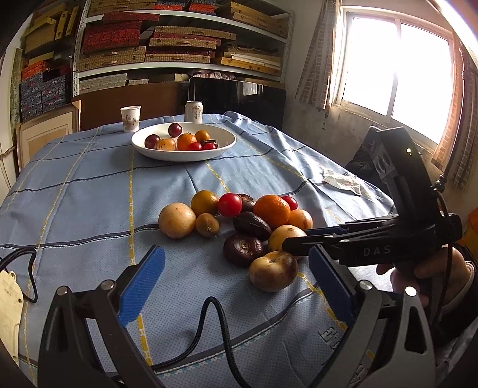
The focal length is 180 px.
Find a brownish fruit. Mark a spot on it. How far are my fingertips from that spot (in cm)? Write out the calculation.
Where the fingertips would meet: at (236, 244), depth ≈ 13.1 cm
Brownish fruit: at (206, 223), depth ≈ 20.4 cm
Ahead = object depth - fingertip depth = 20.4 - 13.1 = 7.3 cm
Right of the fingertips ≈ -3.3 cm
Down from the fingertips ≈ -0.5 cm
Total distance = √(ahead² + right² + down²) = √(7.3² + (-3.3)² + (-0.5)²) = 8.0 cm
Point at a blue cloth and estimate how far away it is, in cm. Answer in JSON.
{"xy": [87, 201], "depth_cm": 22.3}
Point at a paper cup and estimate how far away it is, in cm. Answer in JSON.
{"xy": [130, 113], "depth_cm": 47.5}
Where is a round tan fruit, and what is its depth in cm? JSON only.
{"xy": [274, 271], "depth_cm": 14.3}
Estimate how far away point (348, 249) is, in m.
0.11
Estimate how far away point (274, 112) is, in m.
1.64
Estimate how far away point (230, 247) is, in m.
0.18
